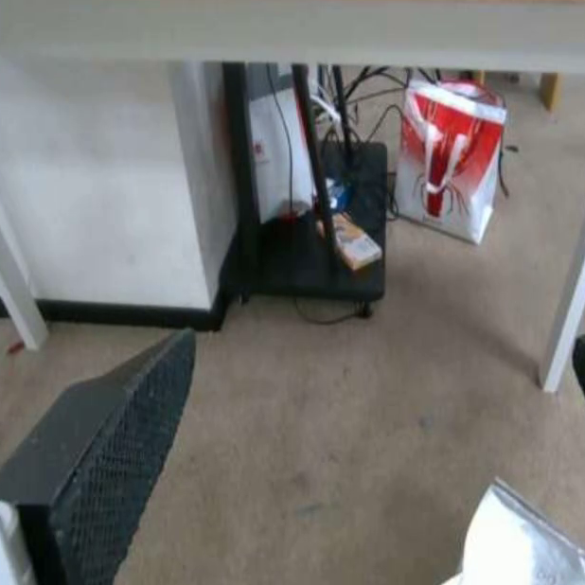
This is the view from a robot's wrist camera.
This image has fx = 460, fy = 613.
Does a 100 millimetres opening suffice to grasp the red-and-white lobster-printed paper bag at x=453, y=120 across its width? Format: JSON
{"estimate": false}
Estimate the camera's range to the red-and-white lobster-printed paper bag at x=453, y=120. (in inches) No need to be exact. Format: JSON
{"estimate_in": 51}
